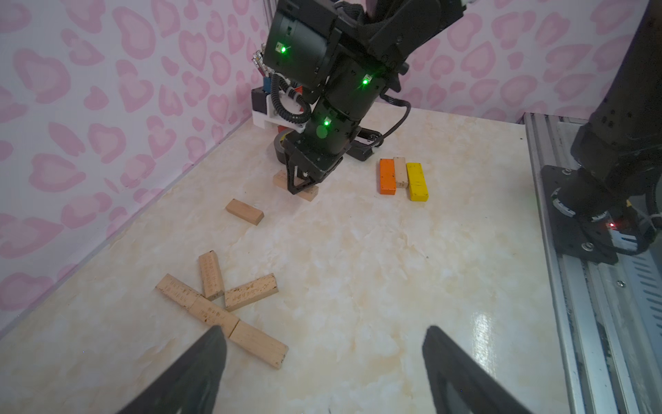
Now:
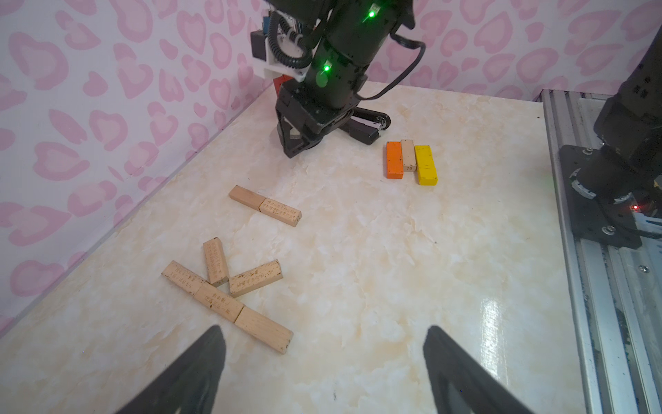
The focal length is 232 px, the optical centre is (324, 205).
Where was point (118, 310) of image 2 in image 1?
[109, 324]
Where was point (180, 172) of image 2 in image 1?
[177, 184]
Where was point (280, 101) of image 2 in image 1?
moved
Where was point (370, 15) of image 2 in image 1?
moved
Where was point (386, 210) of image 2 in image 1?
[380, 225]
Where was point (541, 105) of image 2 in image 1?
[523, 127]
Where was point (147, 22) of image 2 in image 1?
[150, 40]
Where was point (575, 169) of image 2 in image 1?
[555, 188]
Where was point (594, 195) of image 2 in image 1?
[573, 213]
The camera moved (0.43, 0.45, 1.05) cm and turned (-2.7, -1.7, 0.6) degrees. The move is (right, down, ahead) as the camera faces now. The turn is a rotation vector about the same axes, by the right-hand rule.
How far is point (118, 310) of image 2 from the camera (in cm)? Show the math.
In image 1: (109, 324)
Lens distortion: small
Corrected for the turn = (109, 324) rotated by (2.7, 1.7, -0.6) degrees = (127, 310)
Parallax in x = 127 - 118 = 9 px, too small to triangulate
Depth ≈ 34.5 cm
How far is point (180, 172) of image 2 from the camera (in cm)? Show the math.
In image 1: (177, 184)
Lens distortion: small
Corrected for the turn = (177, 184) rotated by (2.7, 1.7, -0.6) degrees = (185, 175)
Parallax in x = 185 - 180 = 5 px, too small to triangulate
Depth ≈ 51.5 cm
